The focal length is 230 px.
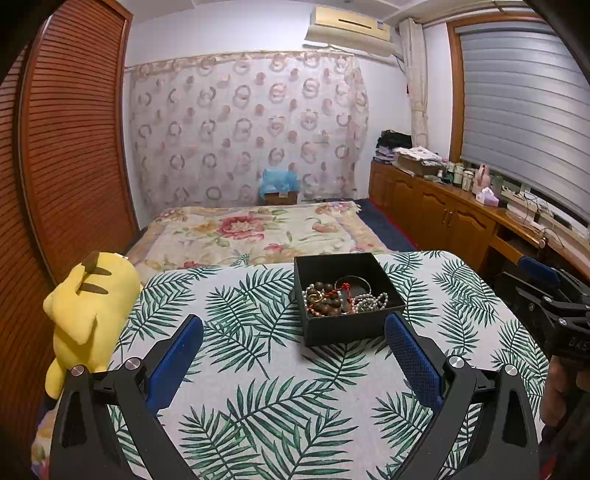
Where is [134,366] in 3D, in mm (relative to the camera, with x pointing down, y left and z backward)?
(42, 58, -60)

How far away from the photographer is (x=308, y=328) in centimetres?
24.7

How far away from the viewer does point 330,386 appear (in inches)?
8.71

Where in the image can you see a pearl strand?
[369, 301]

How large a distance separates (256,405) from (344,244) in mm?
918

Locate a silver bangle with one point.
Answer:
[354,281]

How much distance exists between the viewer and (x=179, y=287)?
1.177 feet

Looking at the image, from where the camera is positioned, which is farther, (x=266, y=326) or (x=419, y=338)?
(x=266, y=326)

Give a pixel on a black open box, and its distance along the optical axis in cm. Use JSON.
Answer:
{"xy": [345, 331], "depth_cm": 25.9}

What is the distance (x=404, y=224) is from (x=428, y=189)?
16.56 inches

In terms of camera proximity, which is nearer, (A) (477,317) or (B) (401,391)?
(B) (401,391)

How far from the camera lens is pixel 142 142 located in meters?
1.59

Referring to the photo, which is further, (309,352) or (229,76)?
(229,76)

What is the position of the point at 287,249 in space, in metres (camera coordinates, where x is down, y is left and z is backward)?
(-0.009, 0.031, -1.012)

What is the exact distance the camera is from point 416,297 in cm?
34.2

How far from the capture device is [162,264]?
2.746 feet

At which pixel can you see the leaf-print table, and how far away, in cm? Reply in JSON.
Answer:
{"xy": [258, 388], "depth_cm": 21.8}

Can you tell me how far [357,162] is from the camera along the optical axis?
213.8 cm

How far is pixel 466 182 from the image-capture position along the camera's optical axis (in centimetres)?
131.3

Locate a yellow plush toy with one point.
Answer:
(89,314)

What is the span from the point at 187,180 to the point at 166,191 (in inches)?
9.71

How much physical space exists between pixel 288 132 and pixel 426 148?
133.3 centimetres

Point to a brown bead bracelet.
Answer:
(326,290)
